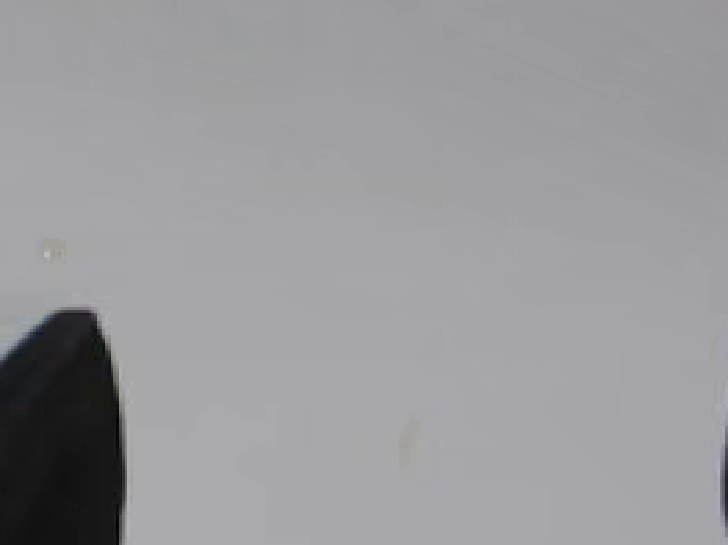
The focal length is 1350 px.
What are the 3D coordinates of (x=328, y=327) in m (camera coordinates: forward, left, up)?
(0.358, 0.009, -0.014)

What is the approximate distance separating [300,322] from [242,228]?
0.033m

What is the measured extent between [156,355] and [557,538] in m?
0.110

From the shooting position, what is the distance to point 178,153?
1.263 ft

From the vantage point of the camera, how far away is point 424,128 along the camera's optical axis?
39.5cm

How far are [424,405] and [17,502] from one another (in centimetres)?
25.6

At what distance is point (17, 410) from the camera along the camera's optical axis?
3.94 inches

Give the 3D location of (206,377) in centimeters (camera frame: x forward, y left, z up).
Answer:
(35.0, 3.9, -2.6)

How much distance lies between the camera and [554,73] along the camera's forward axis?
409mm

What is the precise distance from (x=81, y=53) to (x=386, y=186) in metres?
0.099

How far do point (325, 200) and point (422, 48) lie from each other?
0.211ft

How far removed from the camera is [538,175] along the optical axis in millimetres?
389

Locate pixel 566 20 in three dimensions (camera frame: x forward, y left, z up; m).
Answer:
(0.422, -0.064, 0.080)

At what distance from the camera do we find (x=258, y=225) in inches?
14.72

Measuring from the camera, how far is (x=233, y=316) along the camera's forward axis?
35.9 centimetres

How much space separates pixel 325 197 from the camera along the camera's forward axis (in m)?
0.380

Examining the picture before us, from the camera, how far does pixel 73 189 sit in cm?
37.6

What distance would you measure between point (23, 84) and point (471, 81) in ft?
0.429
